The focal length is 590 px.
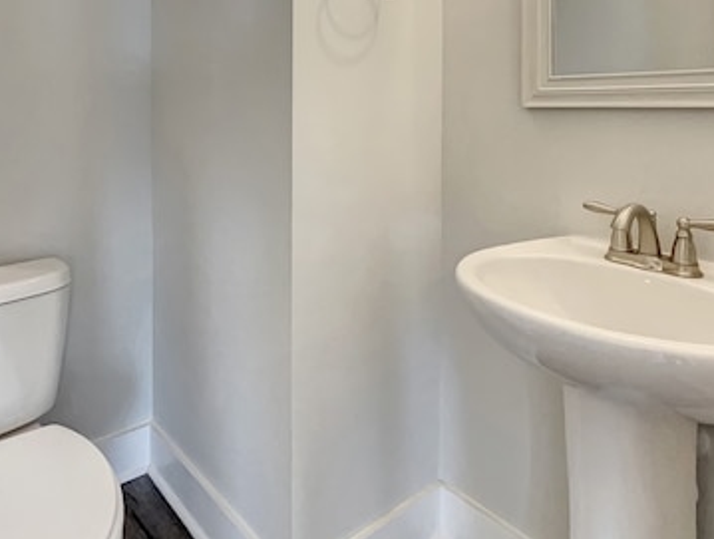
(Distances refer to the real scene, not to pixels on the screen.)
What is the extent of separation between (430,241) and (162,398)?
38.6 inches

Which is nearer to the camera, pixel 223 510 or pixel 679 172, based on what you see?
pixel 679 172

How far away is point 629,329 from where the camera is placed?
117 cm

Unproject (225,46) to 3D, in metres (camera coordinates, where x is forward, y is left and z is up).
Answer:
(1.34, 0.32, 0.54)

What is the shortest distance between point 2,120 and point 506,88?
1288mm

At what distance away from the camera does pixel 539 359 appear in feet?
3.08

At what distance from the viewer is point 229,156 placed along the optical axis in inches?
54.1

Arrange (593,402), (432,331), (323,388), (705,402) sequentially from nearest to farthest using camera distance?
(705,402), (593,402), (323,388), (432,331)

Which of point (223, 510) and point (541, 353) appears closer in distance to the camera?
point (541, 353)

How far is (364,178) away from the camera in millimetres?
1360

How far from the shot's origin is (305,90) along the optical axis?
3.86 ft

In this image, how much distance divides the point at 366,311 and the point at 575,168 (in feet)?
1.86

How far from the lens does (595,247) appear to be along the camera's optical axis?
126cm

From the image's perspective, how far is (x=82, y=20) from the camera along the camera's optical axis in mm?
1517

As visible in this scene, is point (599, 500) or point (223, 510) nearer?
point (599, 500)

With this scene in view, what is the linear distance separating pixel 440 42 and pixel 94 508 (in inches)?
51.7

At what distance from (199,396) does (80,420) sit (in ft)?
1.40

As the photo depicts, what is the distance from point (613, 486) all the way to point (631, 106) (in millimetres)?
707

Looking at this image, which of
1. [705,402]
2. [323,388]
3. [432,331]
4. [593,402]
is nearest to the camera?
[705,402]

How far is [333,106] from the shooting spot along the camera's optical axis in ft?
4.09

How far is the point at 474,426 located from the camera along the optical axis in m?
1.63

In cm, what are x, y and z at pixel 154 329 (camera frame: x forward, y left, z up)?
(185, 65, -18)

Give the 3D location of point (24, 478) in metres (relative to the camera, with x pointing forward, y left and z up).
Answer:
(1.18, 0.67, -0.42)
